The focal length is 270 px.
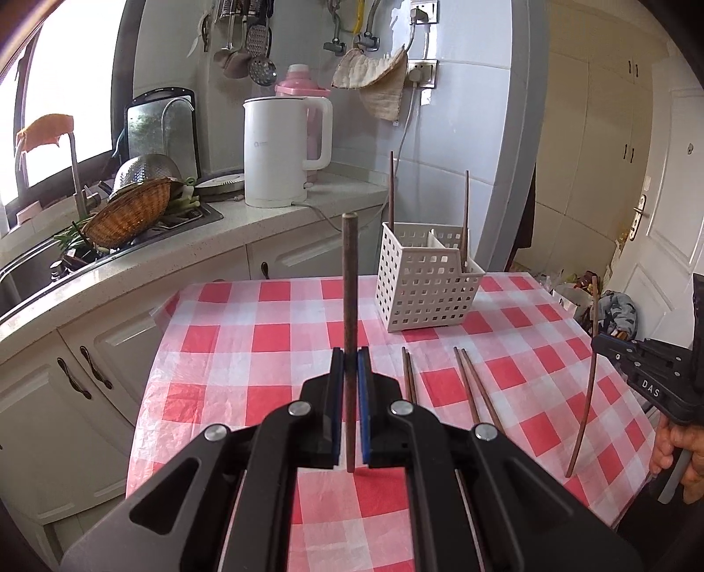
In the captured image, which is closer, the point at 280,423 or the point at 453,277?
the point at 280,423

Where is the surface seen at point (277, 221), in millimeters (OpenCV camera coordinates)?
(-152, -140, 537)

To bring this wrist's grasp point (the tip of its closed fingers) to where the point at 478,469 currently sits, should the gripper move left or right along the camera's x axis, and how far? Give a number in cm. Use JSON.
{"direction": "right", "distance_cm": 3.5}

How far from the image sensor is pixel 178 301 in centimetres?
45.4

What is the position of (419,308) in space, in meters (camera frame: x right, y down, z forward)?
(0.102, 0.028, 0.394)

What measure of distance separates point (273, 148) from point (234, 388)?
464 millimetres

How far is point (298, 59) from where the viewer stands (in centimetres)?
67.1

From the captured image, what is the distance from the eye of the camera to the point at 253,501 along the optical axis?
0.142 ft

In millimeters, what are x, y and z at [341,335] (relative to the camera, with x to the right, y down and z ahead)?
(-14, 69, 402)

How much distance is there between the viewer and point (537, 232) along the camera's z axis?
1926 millimetres

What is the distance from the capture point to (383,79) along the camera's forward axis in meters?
0.557

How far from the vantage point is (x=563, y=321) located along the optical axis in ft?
1.524

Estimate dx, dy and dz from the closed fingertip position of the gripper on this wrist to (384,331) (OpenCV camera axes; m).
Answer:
(0.053, 0.030, 0.286)

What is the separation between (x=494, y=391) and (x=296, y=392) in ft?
0.887

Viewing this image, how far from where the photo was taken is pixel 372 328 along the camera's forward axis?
0.419 metres

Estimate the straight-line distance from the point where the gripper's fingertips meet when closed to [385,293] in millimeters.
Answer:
281

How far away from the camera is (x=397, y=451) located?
0.221 ft

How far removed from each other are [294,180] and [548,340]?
626 mm

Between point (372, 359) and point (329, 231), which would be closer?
point (372, 359)

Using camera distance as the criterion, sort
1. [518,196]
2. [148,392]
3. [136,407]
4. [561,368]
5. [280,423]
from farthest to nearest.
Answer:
1. [518,196]
2. [136,407]
3. [561,368]
4. [148,392]
5. [280,423]

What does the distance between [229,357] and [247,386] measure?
60 millimetres

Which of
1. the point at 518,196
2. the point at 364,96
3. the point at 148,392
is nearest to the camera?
the point at 148,392

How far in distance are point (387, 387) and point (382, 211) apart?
0.785 metres

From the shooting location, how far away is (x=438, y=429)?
0.069 meters

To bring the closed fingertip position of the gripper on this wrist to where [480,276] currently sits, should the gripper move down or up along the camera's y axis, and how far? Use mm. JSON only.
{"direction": "up", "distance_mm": 55}

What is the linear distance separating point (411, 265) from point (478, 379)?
0.188m
